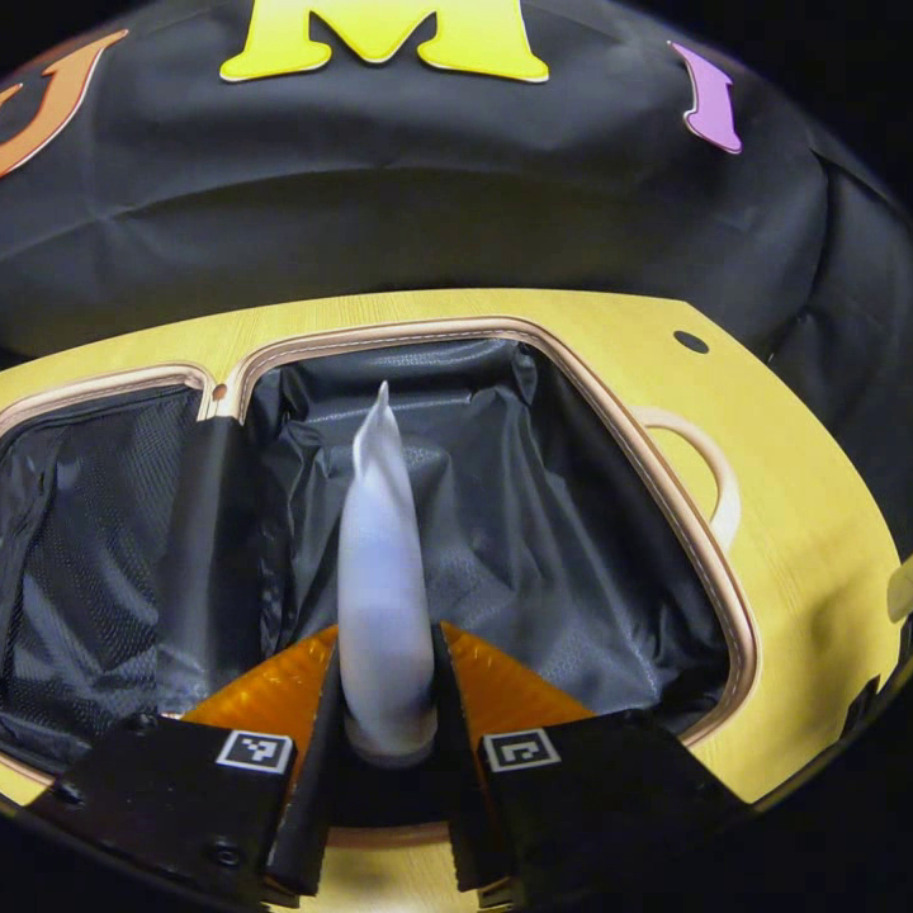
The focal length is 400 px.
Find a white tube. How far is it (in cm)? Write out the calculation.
Position in the image: (383, 571)
Endpoints: (338, 578), (422, 572)
Span in the image = sqrt((422 - 338)^2 + (578 - 572)^2) = 84 px
True span ≈ 3.0 cm
Depth = focal length * true span / span in the image = 400 * 3.0 / 84 = 14.3 cm
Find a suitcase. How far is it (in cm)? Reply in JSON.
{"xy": [652, 417], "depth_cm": 30.6}
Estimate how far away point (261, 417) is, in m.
0.242
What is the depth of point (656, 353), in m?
0.378
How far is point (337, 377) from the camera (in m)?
0.260
